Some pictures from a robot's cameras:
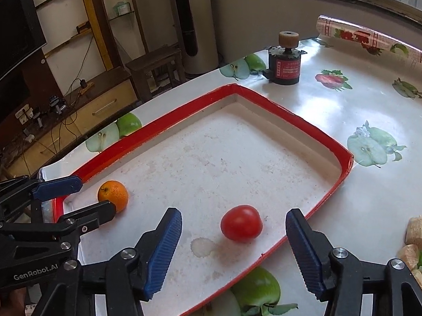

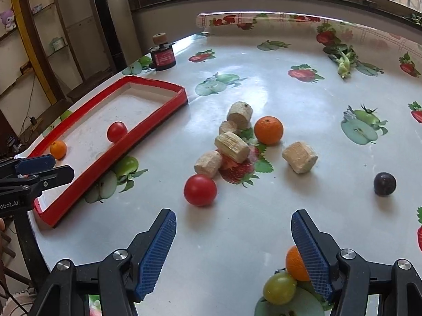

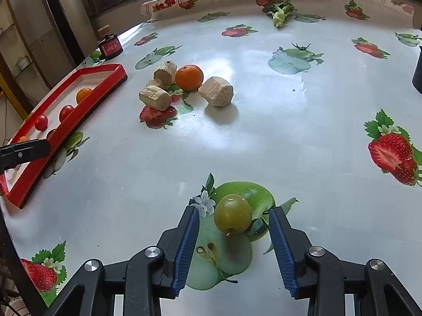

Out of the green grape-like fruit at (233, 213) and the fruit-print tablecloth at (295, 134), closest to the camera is the green grape-like fruit.
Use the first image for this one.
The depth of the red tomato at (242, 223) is 16.3cm.
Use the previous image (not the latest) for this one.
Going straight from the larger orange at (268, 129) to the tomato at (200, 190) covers 10.8cm.
